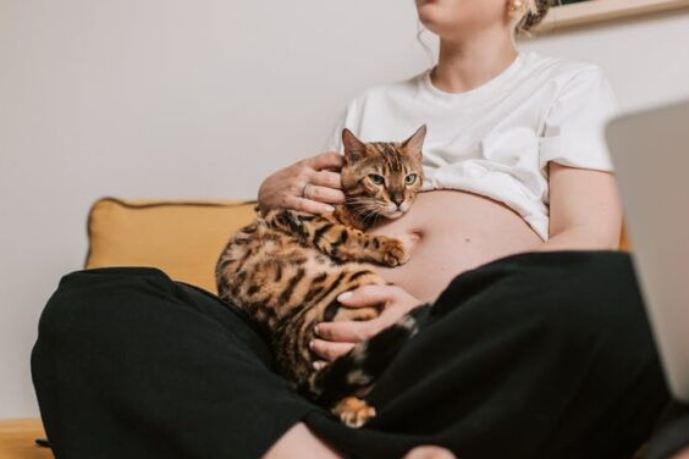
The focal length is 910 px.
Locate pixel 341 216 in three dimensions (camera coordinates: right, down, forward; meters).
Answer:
(0.00, -0.02, 1.50)

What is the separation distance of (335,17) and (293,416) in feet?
4.56

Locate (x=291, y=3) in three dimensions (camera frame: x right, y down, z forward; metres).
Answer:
(-0.13, -0.56, 2.25)

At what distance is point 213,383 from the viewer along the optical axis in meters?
1.02

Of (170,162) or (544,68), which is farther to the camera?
(170,162)

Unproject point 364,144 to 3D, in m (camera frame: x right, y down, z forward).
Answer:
(0.03, -0.14, 1.54)

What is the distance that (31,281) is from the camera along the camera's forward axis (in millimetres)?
2604

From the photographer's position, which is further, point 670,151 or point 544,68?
point 544,68

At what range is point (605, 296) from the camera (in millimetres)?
861

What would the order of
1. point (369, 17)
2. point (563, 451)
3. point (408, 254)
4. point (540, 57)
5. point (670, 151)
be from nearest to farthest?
point (670, 151) < point (563, 451) < point (408, 254) < point (540, 57) < point (369, 17)

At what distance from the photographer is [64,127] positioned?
260 centimetres

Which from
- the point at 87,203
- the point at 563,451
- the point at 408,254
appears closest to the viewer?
the point at 563,451

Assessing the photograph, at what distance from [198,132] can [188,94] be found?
0.36 feet

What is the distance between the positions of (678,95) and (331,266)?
2.71 ft

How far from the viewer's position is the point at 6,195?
2.68 m

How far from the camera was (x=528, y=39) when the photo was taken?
190cm

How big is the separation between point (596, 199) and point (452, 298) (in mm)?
474

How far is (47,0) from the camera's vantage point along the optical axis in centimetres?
265

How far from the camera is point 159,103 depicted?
2453 millimetres

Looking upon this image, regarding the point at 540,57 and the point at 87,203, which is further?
the point at 87,203

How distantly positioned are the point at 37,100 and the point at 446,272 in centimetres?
176

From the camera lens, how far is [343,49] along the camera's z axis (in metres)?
2.17

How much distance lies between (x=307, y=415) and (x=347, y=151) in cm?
68
